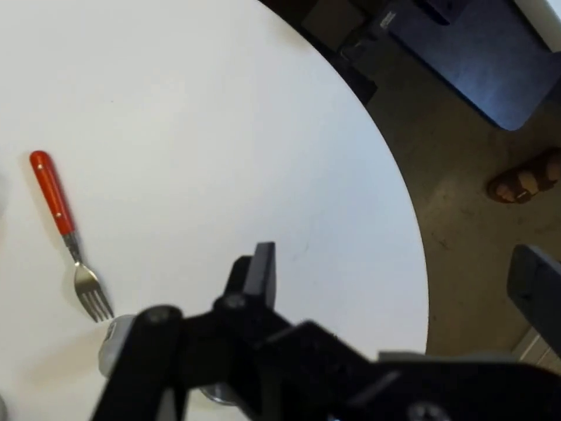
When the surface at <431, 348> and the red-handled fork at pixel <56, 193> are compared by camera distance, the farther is the surface at <431, 348>.
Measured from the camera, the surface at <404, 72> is one thousand two hundred twenty-three millimetres away.
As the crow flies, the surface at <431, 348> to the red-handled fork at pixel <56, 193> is one thousand two hundred seventy-five millimetres.
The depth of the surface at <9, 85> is four hundred forty millimetres.
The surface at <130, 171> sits four hundred sixty-three millimetres from the camera.
